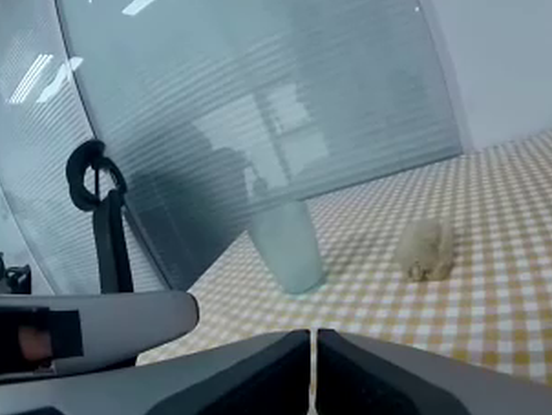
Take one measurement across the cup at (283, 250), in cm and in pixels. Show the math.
Physical size: about 6.8 cm
Edges: (261, 259), (316, 239)
Size in the image = sqrt((316 - 261)^2 + (259 - 239)^2) = 59 px
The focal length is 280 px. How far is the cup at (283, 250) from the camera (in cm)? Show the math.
Depth = focal length * physical size / size in the image = 280 * 6.8 / 59 = 32.3 cm
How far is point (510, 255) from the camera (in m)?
0.241
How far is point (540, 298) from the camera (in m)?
0.180
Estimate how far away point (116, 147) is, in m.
0.833
